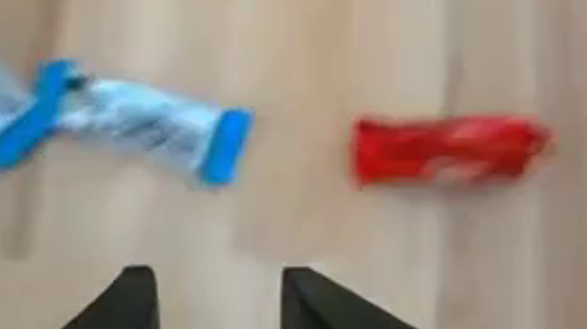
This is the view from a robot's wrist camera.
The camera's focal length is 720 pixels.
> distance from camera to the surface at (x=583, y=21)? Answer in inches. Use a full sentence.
Measured from the camera, the surface at (x=583, y=21) is 14.5 in away.
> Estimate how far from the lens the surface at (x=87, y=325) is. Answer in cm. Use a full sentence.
The depth of the surface at (x=87, y=325) is 8.0 cm.
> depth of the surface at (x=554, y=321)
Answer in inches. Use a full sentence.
The range from the camera to the surface at (x=554, y=321) is 13.1 in.
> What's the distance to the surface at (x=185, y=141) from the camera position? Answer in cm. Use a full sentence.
The z-distance from the camera to the surface at (x=185, y=141) is 31.1 cm.
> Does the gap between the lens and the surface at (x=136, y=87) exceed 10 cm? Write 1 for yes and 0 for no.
1
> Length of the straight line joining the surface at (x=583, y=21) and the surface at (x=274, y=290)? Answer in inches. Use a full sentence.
The straight-line distance between the surface at (x=583, y=21) and the surface at (x=274, y=290) is 7.6 in.
